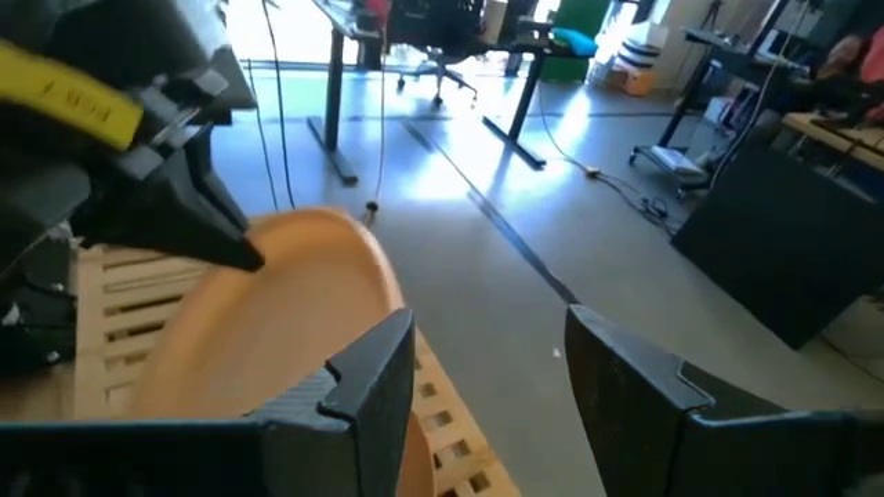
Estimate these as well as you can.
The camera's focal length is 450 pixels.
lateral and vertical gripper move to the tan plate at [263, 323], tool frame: 4.2 in to the left, then 2.4 in down
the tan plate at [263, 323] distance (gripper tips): 6.4 in
